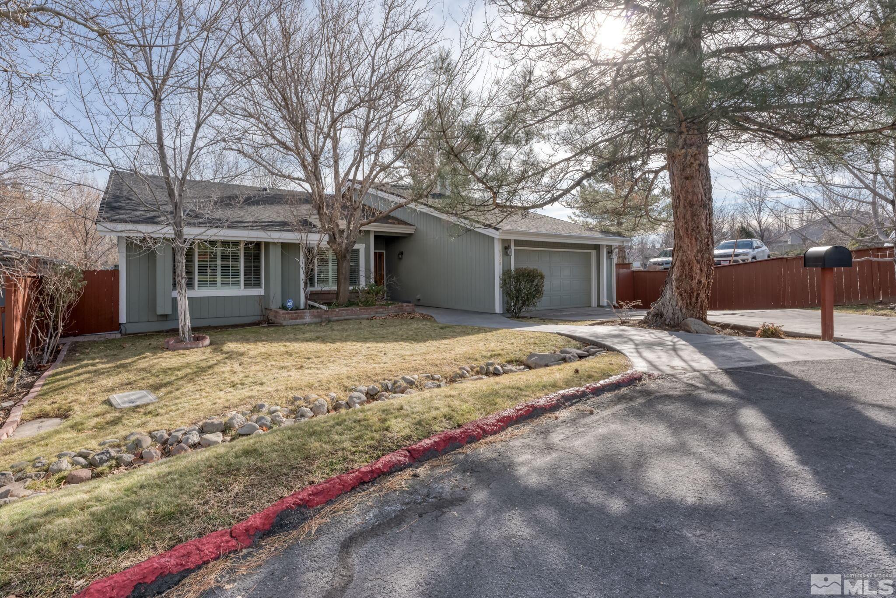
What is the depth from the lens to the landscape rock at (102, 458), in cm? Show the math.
Edge pixels: (90, 464), (115, 452)
Real span parallel to the image plane ≈ 24.1 cm
Span in the image = √((115 - 90)² + (464 - 452)²) = 28 px
Focal length ≈ 470 px
Depth = focal length × real span / span in the image = 470 × 24.1 / 28 = 404.5 cm
